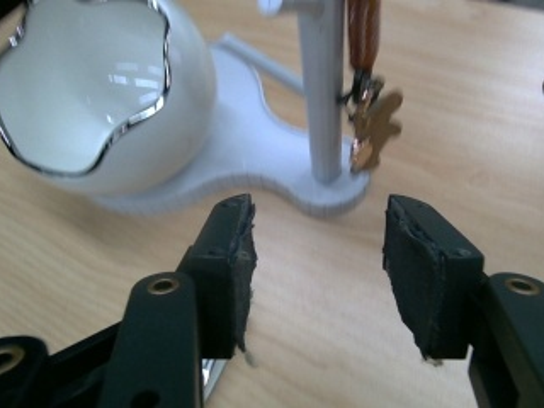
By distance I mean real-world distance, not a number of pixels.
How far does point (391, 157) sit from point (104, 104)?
0.708ft

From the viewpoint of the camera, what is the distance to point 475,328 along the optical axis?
0.069 m

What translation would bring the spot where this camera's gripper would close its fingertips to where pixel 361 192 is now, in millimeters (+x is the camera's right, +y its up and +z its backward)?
(44, 14, -126)

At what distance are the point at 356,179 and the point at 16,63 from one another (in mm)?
228

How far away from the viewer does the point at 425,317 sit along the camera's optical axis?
0.243 feet

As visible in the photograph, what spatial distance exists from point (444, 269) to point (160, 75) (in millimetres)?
247

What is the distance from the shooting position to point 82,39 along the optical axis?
25.3 cm

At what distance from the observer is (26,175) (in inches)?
11.98

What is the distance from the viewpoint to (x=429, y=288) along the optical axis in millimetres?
72

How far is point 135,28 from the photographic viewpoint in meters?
0.243

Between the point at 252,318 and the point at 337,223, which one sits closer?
the point at 252,318

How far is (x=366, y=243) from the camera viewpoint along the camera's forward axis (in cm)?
23.1

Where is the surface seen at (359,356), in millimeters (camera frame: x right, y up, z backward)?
(48, -84, -201)

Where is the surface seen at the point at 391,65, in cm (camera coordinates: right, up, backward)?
(10.0, 11.6, -30.3)

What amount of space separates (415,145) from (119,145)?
0.637 feet

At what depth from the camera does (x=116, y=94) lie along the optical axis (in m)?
0.277

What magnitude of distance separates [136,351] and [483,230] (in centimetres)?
22.6

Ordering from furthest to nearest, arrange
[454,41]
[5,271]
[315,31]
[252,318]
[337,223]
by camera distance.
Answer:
1. [454,41]
2. [5,271]
3. [337,223]
4. [252,318]
5. [315,31]

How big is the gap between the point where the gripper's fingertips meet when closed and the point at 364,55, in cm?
8.5

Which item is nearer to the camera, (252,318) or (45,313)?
(252,318)

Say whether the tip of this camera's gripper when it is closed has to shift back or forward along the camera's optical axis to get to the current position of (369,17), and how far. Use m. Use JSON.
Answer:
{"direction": "forward", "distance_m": 0.029}

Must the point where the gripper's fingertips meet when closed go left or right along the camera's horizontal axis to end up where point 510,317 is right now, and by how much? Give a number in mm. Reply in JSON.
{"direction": "right", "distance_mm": 24}

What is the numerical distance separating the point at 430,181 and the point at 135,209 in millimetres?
206

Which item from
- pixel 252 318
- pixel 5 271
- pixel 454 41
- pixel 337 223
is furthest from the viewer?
pixel 454 41

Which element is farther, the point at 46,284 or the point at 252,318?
the point at 46,284

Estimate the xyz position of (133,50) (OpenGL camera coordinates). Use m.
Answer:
(-0.095, 0.106, -0.257)

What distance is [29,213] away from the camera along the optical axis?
0.935ft
